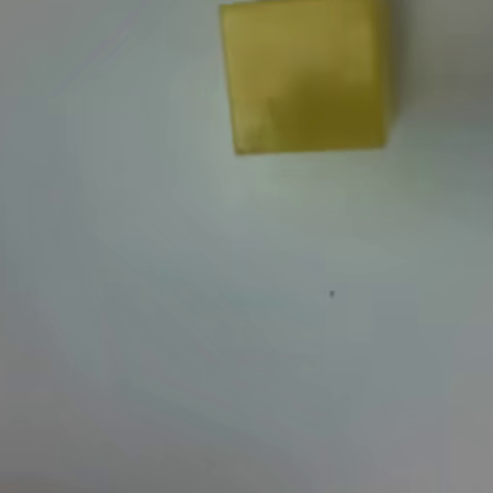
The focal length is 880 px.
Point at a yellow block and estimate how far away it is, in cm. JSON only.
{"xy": [307, 73], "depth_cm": 23.8}
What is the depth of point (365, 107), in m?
0.236
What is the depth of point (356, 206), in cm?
28.5
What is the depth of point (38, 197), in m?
0.309
